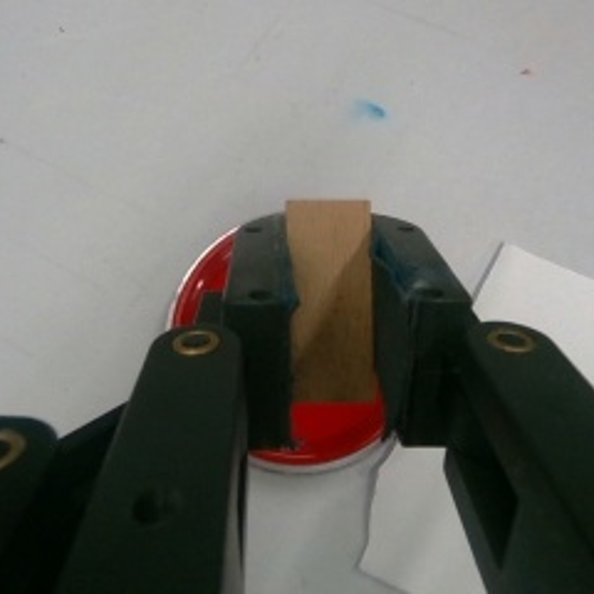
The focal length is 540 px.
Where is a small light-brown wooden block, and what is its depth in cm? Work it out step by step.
Location: (327, 223)
Edges: (327, 200), (333, 398)
Apparent span = √((333 - 327)² + (398 - 200)²) = 198 px
True span ≈ 3.7 cm
Distance = focal length × true span / apparent span = 540 × 3.7 / 198 = 10.1 cm
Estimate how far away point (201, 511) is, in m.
0.050
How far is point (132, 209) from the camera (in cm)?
18.8
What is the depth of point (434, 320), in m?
0.081
